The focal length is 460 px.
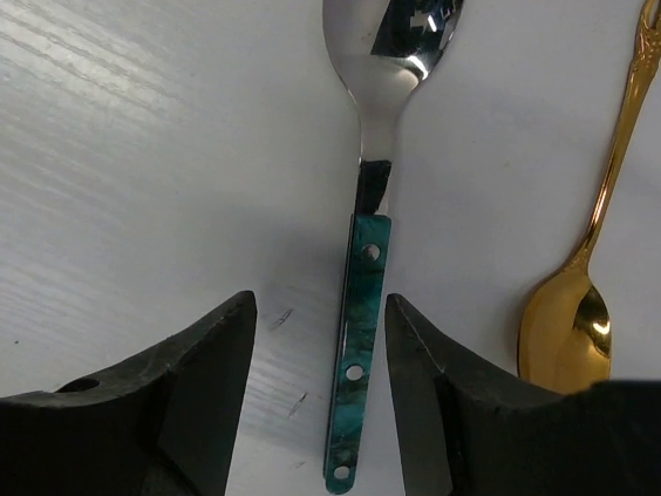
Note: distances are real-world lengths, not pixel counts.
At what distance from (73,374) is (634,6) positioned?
23.3 cm

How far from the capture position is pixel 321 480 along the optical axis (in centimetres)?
19.2

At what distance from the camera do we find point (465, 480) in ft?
0.199

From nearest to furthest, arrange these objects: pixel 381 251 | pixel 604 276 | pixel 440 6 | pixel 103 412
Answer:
1. pixel 103 412
2. pixel 440 6
3. pixel 381 251
4. pixel 604 276

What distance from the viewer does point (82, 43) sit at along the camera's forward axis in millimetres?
131

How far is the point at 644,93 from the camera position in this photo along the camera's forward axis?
16.3cm

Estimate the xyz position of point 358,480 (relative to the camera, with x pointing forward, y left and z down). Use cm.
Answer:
(19.5, -1.2, 9.9)

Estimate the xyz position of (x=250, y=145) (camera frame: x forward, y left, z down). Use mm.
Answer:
(147, 26, -33)

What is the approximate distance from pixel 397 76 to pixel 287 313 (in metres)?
0.089

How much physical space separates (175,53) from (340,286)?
0.305 ft

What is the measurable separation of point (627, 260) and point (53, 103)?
0.216 m

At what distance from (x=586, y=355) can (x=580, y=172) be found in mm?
70

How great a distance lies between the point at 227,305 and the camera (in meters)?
0.130

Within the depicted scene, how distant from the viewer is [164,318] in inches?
6.28

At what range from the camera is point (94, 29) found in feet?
0.428

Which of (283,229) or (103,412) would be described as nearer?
(103,412)

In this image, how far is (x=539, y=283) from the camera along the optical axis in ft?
0.598

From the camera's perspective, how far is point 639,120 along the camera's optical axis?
0.553 feet

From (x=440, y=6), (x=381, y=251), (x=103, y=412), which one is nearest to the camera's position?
(x=103, y=412)

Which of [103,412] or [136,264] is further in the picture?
[136,264]

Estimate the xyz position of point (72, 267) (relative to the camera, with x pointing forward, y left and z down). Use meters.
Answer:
(0.149, 0.084, 0.006)

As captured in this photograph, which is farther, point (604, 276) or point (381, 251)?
point (604, 276)

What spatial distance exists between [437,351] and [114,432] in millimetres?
61
